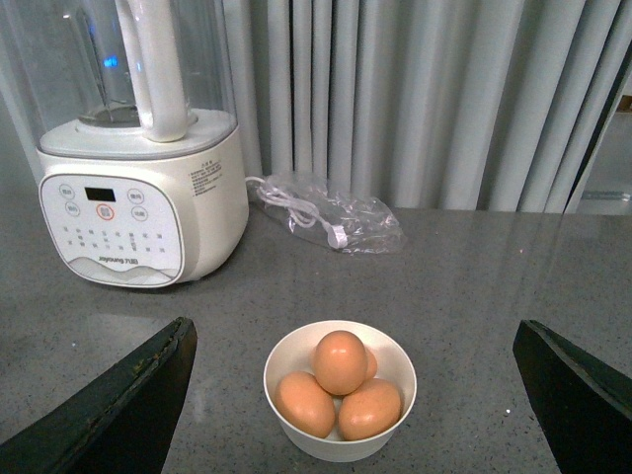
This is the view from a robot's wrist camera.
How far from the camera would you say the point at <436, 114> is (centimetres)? About 60.9 centimetres.
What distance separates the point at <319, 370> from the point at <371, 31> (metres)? My estimate is 0.453 metres.
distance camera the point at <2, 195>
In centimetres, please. The point at <2, 195> sits about 70.3 centimetres away.
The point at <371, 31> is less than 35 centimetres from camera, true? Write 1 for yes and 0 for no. 0
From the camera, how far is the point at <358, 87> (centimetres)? Roughly 57.3 centimetres from the viewpoint.
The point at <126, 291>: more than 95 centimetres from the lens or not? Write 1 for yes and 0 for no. 0
